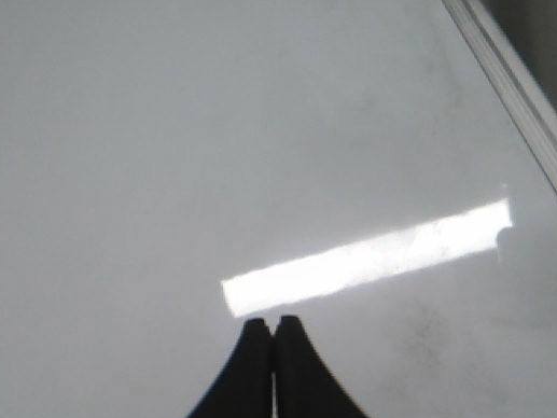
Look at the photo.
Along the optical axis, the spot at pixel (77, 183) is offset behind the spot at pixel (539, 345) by 4.0 in.
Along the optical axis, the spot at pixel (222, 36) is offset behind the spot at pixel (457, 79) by 2.6 in.
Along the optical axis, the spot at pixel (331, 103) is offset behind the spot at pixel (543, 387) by 4.3 in.
